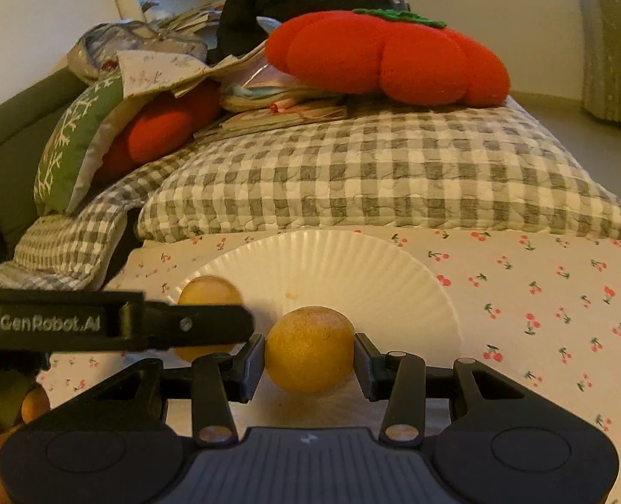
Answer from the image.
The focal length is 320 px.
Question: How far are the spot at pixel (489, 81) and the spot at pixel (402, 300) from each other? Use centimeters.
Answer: 32.7 cm

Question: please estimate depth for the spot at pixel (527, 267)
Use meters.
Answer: 0.208 m

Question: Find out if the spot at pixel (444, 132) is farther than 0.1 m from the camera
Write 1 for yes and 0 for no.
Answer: 1

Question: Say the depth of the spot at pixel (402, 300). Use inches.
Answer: 7.0 in

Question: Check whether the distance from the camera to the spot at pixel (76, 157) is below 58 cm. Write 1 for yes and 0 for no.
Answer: 1

